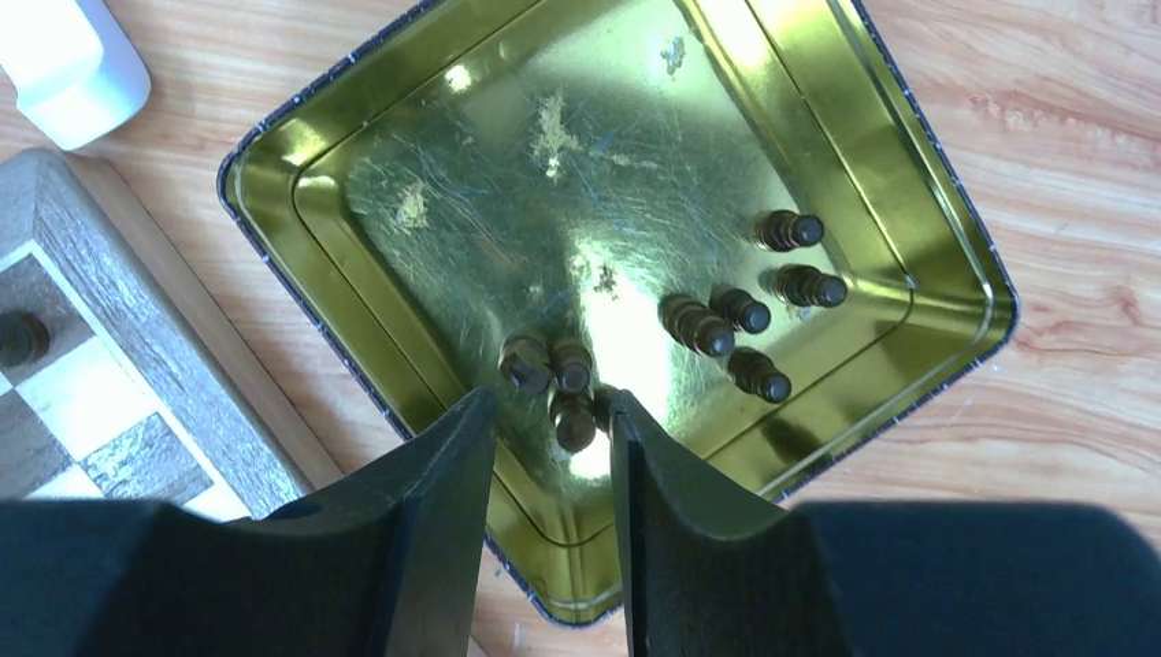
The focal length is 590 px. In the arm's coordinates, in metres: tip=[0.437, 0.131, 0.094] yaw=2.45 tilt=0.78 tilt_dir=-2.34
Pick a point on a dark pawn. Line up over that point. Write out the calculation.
Dark pawn: at (731, 301)
Going straight down, the gripper lands at: (548, 380)
Offset right in the image ≈ 0.064 m
Offset up in the image ≈ 0.023 m
Image right, in the arm's axes = (cos(yaw), sin(yaw)) = (cos(2.45), sin(2.45)) = (-0.770, 0.638)
Image up, in the arm's axes = (-sin(yaw), cos(yaw)) = (-0.638, -0.770)
Move = offset right × image right + offset up × image up = 0.064 × (-0.770, 0.638) + 0.023 × (-0.638, -0.770) = (-0.064, 0.023) m
Target = tip + move = (0.437, 0.131) + (-0.064, 0.023) = (0.373, 0.154) m
Distance to move = √((-0.064)² + 0.023²) = 0.068 m
Already lined up (within 0.02 m)? 0.068 ≥ 0.02, so no
